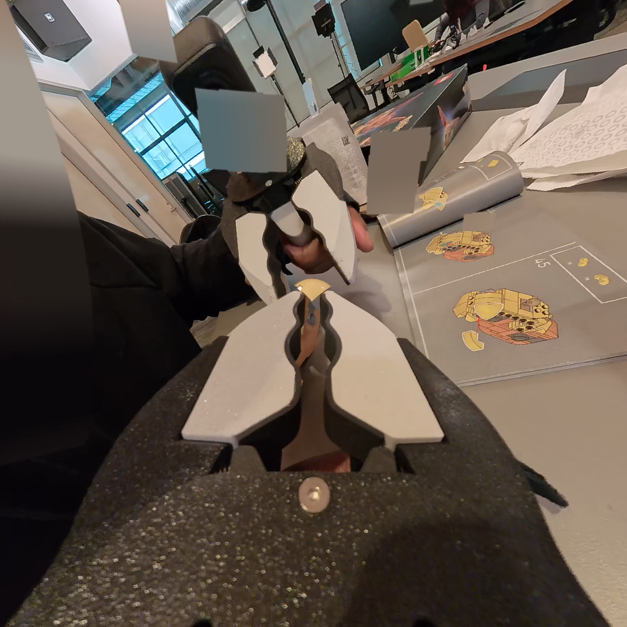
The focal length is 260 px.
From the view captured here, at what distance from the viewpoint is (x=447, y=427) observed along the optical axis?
66 mm

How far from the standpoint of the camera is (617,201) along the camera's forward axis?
198 mm

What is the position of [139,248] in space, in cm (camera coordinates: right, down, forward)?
(-24.3, -9.1, 36.7)

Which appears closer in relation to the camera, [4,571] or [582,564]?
[582,564]

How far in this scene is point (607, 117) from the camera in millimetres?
227

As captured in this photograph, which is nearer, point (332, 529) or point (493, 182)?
point (332, 529)

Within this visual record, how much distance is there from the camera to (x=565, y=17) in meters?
1.756

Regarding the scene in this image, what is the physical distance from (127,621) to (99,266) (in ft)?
1.136

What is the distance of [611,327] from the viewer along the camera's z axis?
142mm

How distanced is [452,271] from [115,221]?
341.2 centimetres

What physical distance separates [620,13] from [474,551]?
5466 millimetres

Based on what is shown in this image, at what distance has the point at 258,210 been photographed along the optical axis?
0.688ft

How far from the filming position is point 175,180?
1679 mm

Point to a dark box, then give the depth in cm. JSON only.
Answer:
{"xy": [437, 112], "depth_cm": 39.9}

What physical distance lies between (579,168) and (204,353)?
1.082 ft

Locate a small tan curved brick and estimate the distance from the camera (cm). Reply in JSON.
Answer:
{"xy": [312, 288], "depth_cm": 14.1}

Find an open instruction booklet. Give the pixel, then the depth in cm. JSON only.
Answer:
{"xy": [508, 322], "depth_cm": 17.3}

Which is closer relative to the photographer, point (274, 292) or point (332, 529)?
point (332, 529)

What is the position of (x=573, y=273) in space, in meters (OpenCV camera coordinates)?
(0.173, -0.027, 0.175)

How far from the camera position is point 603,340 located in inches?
5.51
